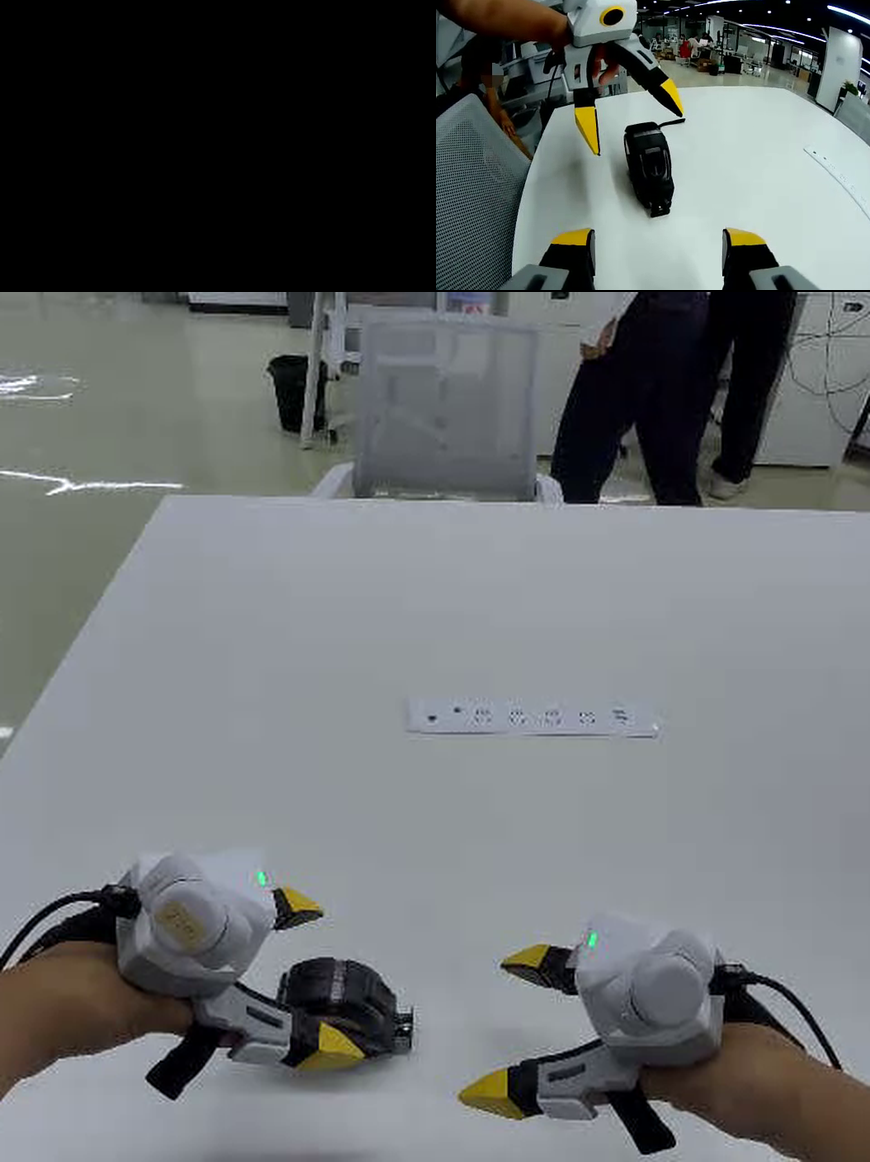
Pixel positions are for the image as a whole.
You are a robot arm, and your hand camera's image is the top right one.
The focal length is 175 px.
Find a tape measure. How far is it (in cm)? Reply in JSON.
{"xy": [650, 163], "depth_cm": 18.2}
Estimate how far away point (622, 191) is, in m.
0.229
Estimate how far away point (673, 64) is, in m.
4.778
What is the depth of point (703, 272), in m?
0.141
